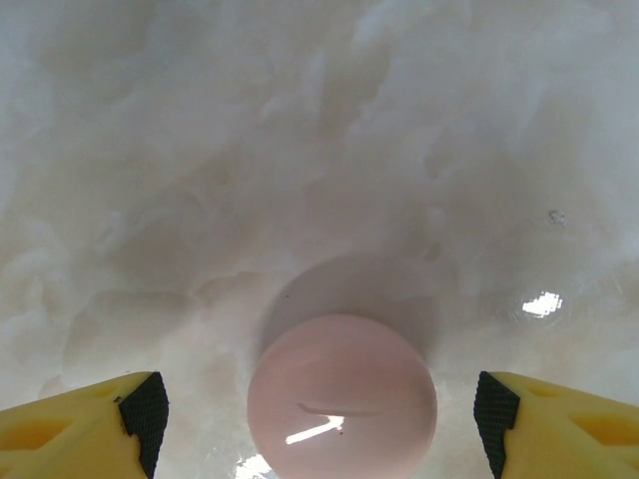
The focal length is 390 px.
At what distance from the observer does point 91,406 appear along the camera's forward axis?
0.073m

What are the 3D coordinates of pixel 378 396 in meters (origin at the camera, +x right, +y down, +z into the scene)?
(0.015, 0.038, 0.097)

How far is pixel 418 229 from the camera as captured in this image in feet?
0.346

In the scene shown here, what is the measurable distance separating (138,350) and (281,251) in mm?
52

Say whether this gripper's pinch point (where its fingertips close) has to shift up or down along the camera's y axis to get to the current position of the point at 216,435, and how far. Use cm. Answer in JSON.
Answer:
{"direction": "down", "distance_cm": 2.3}

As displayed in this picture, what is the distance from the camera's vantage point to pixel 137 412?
81 mm

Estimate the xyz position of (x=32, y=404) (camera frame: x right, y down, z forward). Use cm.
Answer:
(-5.4, 3.1, 7.4)

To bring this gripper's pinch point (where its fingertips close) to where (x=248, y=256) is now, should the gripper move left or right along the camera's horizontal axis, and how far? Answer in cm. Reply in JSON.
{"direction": "left", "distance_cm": 2.0}

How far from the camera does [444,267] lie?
10.7cm

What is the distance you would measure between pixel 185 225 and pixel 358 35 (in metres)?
0.067

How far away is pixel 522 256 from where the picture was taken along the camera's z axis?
0.106 metres

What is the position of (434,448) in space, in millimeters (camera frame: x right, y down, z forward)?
(35, 62, 117)

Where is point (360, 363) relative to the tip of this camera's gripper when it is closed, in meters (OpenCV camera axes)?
(0.010, -0.005, 0.005)

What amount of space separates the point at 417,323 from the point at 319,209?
42 millimetres

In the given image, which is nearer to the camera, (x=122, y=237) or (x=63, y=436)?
(x=63, y=436)

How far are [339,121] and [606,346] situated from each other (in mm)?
97

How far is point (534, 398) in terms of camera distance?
0.242 ft

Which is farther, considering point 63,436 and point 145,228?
point 145,228

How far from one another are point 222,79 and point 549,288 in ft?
0.341

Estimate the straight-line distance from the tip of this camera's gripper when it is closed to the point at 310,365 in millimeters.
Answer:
7

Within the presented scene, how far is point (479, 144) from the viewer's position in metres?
0.101

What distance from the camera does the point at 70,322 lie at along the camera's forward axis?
114 millimetres

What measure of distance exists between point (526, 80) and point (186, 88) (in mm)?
87

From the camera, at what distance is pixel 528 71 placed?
0.319 feet

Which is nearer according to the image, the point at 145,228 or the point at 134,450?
the point at 134,450
